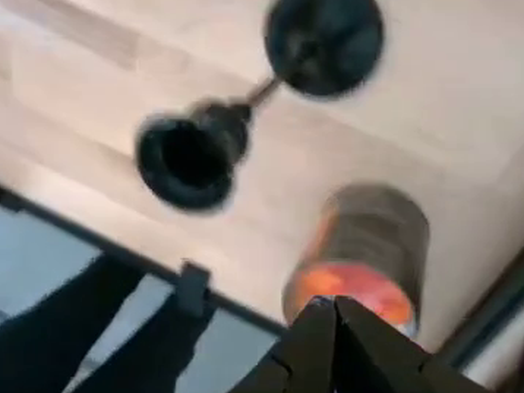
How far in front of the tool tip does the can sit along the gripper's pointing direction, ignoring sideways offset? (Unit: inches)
5.4
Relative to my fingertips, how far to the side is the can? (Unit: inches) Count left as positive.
-1.2
